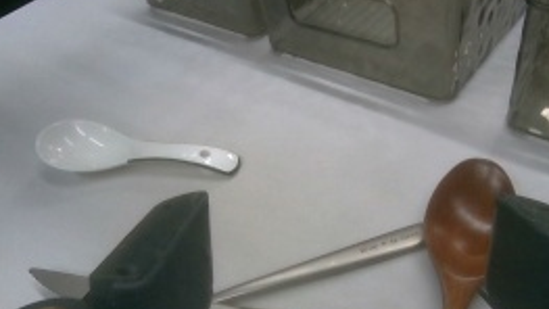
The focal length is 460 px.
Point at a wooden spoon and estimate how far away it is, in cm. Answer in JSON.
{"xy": [460, 211], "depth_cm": 20.7}
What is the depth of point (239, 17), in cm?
35.7
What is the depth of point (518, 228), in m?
0.088
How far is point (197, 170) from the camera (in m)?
0.280
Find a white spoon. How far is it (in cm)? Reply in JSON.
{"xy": [80, 145], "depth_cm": 29.6}
